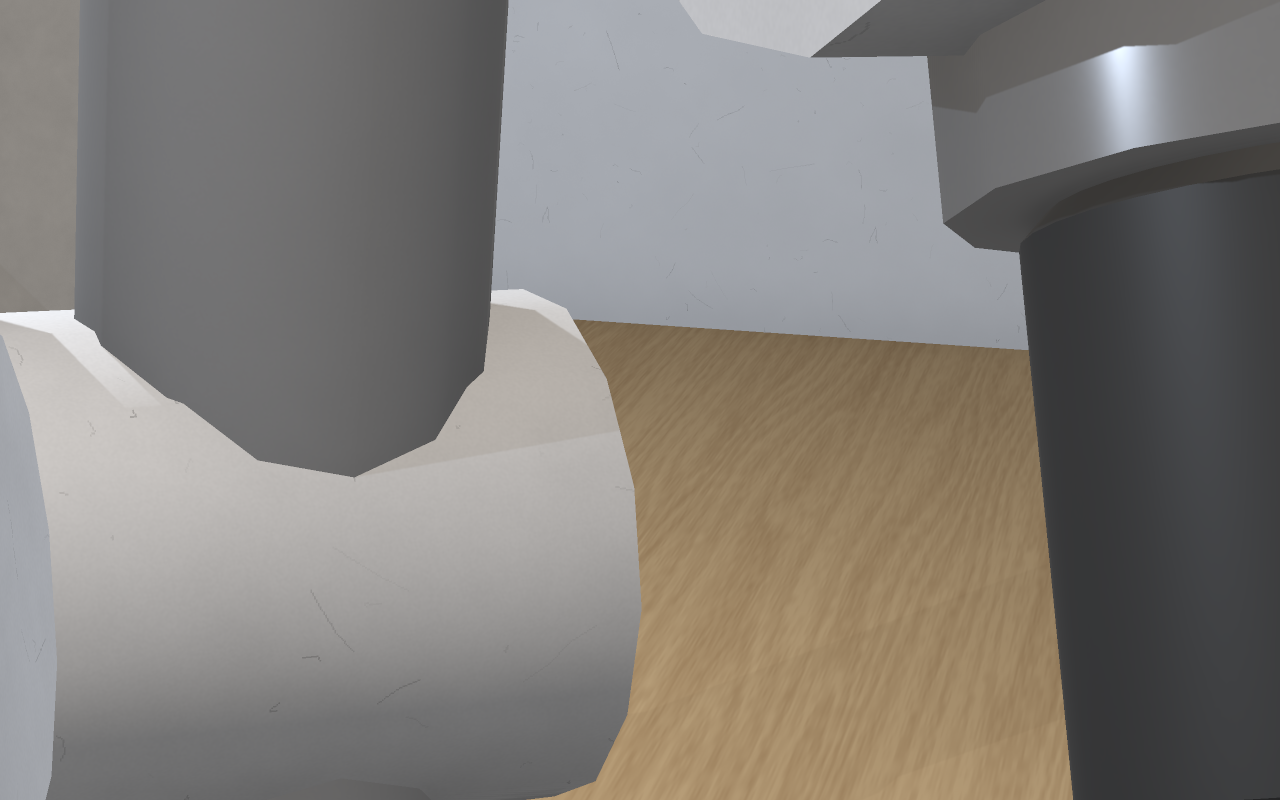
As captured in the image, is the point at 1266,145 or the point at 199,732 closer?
the point at 1266,145

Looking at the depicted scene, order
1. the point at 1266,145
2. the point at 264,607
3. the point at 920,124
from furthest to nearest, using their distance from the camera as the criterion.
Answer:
the point at 920,124 > the point at 264,607 > the point at 1266,145

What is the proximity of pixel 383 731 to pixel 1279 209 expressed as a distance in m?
0.355

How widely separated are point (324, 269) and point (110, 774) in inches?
4.10

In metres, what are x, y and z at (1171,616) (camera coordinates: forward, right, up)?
(0.287, 0.049, -0.020)

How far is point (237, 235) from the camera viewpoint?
58.4 cm

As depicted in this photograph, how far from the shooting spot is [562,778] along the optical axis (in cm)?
64.4

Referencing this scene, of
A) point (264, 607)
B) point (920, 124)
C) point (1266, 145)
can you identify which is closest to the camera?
point (1266, 145)

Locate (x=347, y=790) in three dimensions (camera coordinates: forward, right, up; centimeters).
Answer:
(61.8, -5.8, -7.8)

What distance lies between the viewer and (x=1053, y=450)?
0.305 meters

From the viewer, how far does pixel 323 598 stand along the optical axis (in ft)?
1.952

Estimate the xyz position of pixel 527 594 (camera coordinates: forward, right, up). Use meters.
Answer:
(0.612, -0.022, -0.038)

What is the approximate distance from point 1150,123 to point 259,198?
322 millimetres

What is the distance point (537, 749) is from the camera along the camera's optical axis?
631 millimetres

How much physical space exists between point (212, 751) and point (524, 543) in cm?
7.3

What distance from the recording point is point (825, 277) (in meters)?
1.785

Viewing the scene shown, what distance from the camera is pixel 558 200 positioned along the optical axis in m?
1.804

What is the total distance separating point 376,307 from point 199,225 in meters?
0.037

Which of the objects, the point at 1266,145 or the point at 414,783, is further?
the point at 414,783

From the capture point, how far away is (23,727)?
0.604 meters

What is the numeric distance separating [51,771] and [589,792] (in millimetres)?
449

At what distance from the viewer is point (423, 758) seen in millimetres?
620

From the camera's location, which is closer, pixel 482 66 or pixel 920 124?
pixel 482 66
